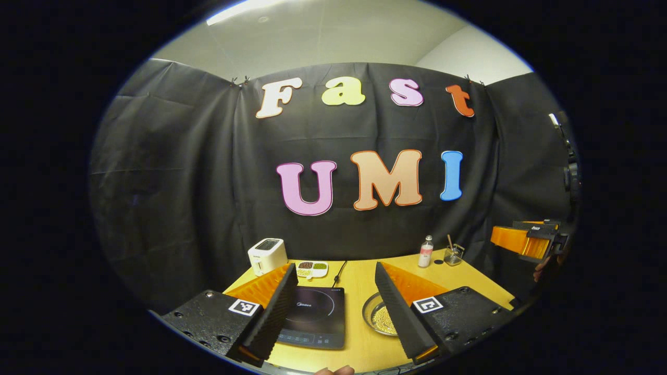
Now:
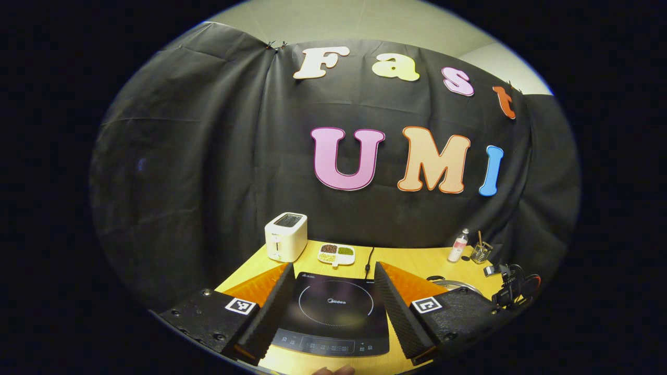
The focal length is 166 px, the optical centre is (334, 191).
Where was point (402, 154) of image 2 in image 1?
[354, 178]
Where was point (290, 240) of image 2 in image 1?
[269, 260]
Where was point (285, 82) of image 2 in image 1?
[250, 122]
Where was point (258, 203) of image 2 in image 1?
[242, 232]
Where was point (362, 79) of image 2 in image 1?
[314, 111]
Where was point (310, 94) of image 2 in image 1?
[272, 133]
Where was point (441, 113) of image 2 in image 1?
[389, 131]
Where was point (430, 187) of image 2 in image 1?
[386, 203]
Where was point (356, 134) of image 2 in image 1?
[312, 167]
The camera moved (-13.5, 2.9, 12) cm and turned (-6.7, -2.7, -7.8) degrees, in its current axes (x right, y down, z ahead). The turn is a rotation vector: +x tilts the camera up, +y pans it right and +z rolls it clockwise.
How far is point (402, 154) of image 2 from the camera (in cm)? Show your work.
Match in image 1: (354, 178)
Lens distortion: too large to triangulate
Depth ≈ 63.0 cm
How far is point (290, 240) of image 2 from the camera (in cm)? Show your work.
Match in image 1: (269, 260)
Lens distortion: too large to triangulate
Depth ≈ 54.2 cm
